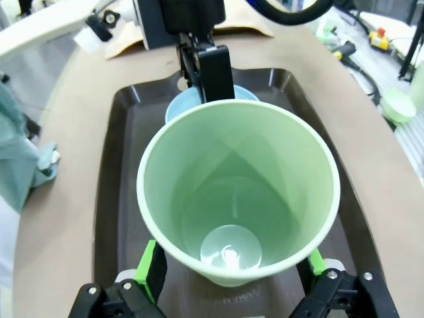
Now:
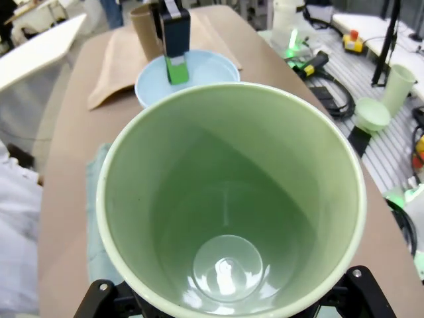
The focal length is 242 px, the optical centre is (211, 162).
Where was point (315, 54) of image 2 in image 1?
[342, 44]
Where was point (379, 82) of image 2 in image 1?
[406, 77]
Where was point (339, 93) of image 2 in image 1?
[365, 82]
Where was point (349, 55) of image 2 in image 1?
[375, 51]
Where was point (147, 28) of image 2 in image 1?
out of view
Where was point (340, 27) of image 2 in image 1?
[367, 24]
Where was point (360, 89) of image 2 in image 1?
[385, 82]
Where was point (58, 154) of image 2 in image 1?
[65, 98]
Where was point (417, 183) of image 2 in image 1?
out of view
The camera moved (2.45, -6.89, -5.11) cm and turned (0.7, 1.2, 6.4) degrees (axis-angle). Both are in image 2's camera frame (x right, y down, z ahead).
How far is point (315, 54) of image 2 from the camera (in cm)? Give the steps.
In image 1: (342, 44)
Lens distortion: too large to triangulate
Depth by eye ≈ 76.9 cm
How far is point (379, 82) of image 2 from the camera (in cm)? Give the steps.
In image 1: (406, 77)
Lens distortion: too large to triangulate
Depth by eye ≈ 62.1 cm
